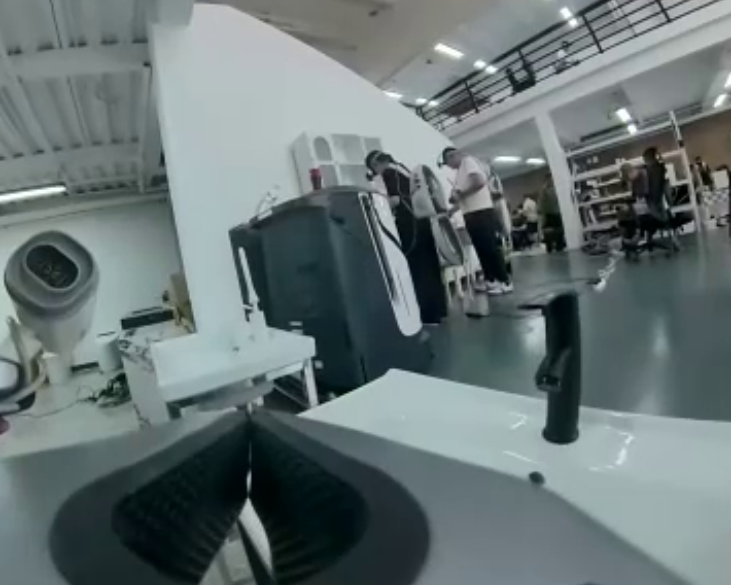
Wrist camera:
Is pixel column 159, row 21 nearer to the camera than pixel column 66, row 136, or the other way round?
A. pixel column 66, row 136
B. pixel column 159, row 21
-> B.
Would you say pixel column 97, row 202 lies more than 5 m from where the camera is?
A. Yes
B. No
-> B.
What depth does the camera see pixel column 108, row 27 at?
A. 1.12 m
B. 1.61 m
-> A.
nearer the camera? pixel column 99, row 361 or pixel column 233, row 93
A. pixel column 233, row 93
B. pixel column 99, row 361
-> A.
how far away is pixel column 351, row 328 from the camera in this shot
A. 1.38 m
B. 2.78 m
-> A.
